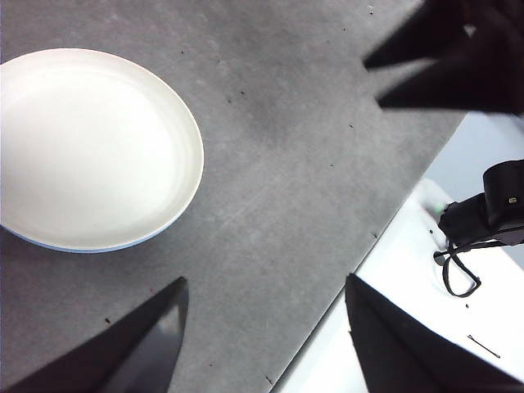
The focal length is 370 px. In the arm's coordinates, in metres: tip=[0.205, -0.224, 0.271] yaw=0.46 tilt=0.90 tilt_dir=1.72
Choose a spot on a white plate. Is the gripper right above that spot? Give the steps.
White plate: at (102, 151)
Where the gripper would land: (169, 354)
Gap right in the image ≈ -0.084 m
Gap up in the image ≈ 0.158 m
Image right, in the arm's axes = (cos(yaw), sin(yaw)) = (cos(0.46), sin(0.46)) = (0.896, 0.444)
Image up, in the arm's axes = (-sin(yaw), cos(yaw)) = (-0.444, 0.896)
Move = gap right × image right + gap up × image up = -0.084 × (0.896, 0.444) + 0.158 × (-0.444, 0.896) = (-0.145, 0.104) m
Target = tip + move = (0.205, -0.224) + (-0.145, 0.104) = (0.060, -0.120) m
Distance to move = √((-0.145)² + 0.104²) = 0.178 m
Lined up (within 0.02 m)? 0.178 ≥ 0.02, so no
